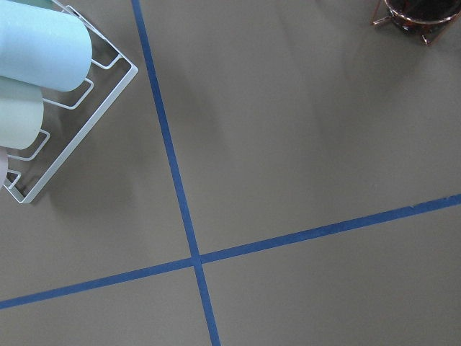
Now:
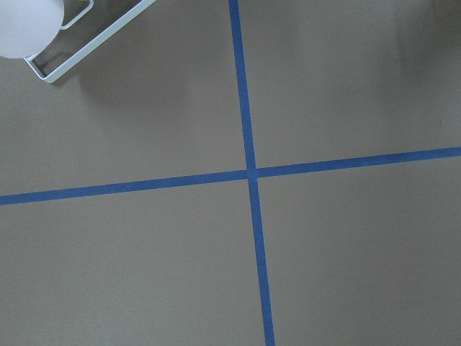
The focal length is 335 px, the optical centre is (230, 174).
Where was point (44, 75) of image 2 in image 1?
[23, 197]
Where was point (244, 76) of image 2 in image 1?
[178, 172]
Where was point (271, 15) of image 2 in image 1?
[194, 113]
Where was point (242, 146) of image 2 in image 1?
[184, 236]
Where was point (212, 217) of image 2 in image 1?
[167, 305]
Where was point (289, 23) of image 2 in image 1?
[210, 117]
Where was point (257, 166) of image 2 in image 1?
[200, 253]
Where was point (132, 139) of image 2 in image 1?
[94, 241]
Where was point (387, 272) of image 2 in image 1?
out of view
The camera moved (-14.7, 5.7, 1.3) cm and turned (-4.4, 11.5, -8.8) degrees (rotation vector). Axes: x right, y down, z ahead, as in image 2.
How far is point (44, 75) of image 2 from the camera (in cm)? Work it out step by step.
In image 1: (23, 197)
Lens distortion: small
Corrected for the turn = (23, 197) rotated by (4.4, -11.5, 8.8) degrees = (-84, 130)
Shift in x = -84 - 44 = -128 px
Pixels from centre = -84 - 230 = -314 px
Depth = (focal length * move right - pixels from centre * move ahead) / shift = (335 * (-14.7) - (-314) * 1.3) / (-128) = (-4924.5 - (-408.2)) / (-128) = -4516.3 / (-128) = 35.3 cm
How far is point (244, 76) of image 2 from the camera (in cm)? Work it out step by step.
In image 1: (178, 172)
Lens distortion: small
Corrected for the turn = (178, 172) rotated by (4.4, -11.5, 8.8) degrees = (109, 132)
Shift in x = 109 - 244 = -135 px
Pixels from centre = 109 - 230 = -121 px
Depth = (focal length * move right - pixels from centre * move ahead) / shift = (335 * (-14.7) - (-121) * 1.3) / (-135) = (-4924.5 - (-157.3)) / (-135) = -4767.2 / (-135) = 35.3 cm
